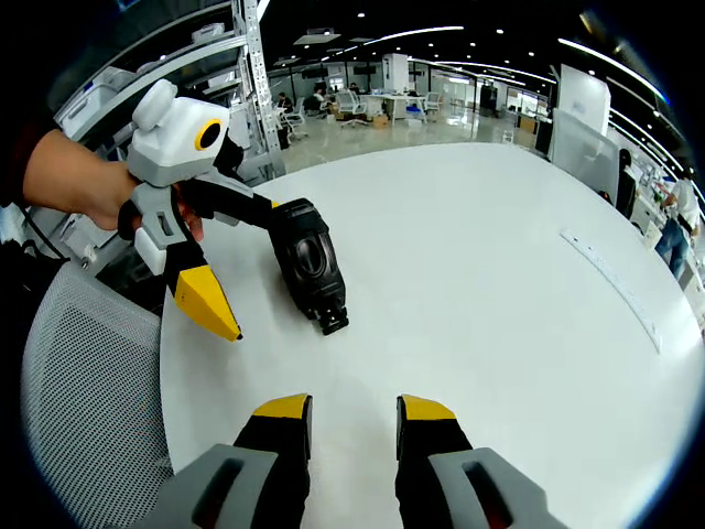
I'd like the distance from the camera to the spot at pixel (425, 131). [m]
Approximately 3.2 m.
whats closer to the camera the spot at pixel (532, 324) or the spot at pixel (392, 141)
Should be the spot at pixel (532, 324).
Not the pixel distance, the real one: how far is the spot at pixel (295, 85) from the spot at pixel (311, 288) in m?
About 6.2 m apart.
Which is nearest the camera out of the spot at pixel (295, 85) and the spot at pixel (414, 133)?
The spot at pixel (414, 133) is closest.
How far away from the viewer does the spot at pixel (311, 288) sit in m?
It's roughly 0.2 m from the lens.
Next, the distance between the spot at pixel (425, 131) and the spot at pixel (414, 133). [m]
About 0.3 m, straight-line.
